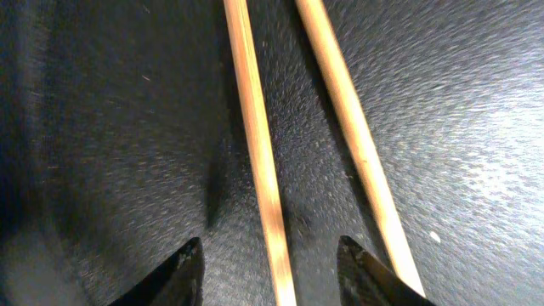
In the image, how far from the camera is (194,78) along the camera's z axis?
0.091 m

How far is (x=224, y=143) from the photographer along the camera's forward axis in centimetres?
9.8

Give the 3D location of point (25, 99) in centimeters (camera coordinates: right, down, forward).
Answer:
(-8.2, -1.8, 9.1)

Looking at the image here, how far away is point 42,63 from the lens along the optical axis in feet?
0.289

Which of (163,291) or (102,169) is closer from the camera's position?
(163,291)

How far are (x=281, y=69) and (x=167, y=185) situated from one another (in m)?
0.059

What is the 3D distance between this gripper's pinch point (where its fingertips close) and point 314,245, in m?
0.023

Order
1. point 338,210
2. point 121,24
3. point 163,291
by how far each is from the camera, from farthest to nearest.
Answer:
point 338,210 > point 121,24 > point 163,291

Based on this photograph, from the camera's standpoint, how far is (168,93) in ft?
0.303

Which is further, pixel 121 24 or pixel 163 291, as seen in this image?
pixel 121 24

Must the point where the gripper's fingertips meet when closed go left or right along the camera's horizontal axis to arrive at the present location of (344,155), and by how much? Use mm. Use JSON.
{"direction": "right", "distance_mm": 27}

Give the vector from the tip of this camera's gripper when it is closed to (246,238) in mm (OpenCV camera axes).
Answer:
(-10, 0, 13)

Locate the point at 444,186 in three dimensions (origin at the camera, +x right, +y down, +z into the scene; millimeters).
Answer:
(65, 12, 104)

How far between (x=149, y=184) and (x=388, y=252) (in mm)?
95

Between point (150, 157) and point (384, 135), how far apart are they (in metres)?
0.084

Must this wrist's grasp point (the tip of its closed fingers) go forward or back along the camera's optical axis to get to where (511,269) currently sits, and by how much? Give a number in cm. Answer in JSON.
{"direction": "forward", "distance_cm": 2.2}

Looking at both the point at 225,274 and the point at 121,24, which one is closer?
the point at 121,24

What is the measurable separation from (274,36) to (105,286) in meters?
0.118

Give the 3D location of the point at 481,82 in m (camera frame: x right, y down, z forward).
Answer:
(0.072, -0.024, 0.094)

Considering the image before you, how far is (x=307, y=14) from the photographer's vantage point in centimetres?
8.6

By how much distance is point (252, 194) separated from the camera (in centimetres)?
10.4

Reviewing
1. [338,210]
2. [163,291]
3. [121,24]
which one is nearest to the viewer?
[163,291]

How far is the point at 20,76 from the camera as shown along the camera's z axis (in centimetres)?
8.9

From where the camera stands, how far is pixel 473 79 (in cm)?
9.4

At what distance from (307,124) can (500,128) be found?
70 mm

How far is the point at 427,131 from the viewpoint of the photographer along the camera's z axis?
0.098 m

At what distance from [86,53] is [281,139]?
70 mm
